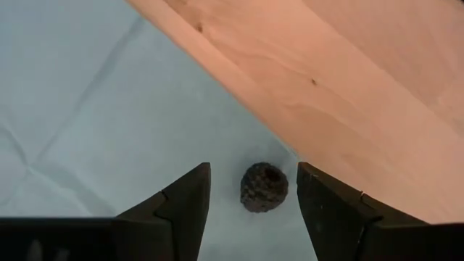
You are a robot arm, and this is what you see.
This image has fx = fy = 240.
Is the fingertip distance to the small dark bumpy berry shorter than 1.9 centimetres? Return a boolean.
true
